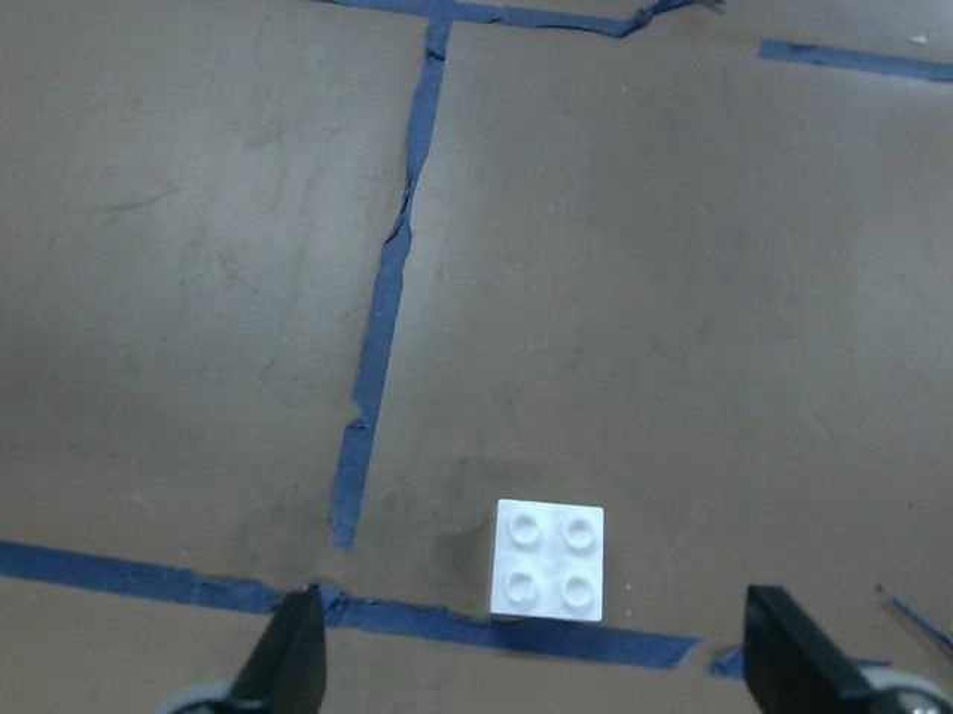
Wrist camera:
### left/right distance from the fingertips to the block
right by 7 millimetres

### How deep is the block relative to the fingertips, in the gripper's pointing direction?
40 millimetres

